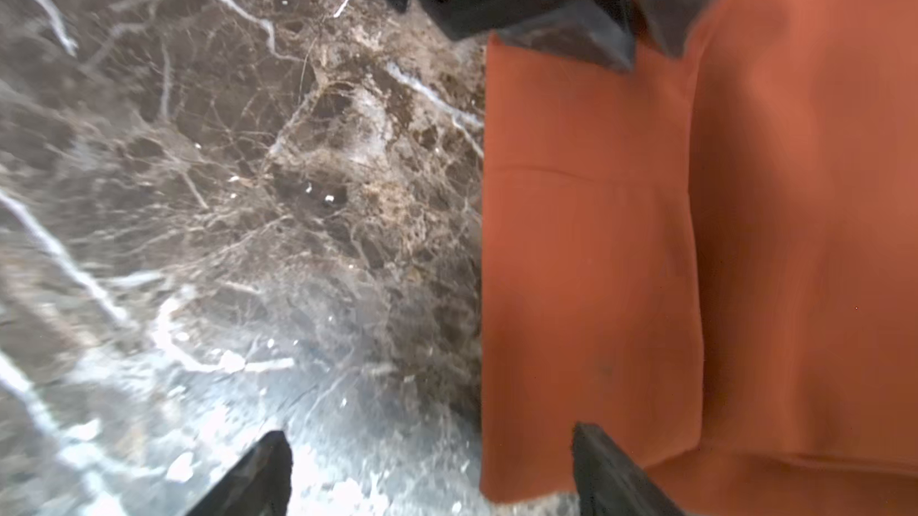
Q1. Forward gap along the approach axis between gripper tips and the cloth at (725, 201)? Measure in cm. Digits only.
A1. 6.5

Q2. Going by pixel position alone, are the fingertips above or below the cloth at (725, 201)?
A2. below

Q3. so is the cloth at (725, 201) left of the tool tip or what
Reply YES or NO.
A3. NO

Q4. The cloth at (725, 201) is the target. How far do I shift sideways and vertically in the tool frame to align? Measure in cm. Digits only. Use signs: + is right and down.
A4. 10.6, -3.8

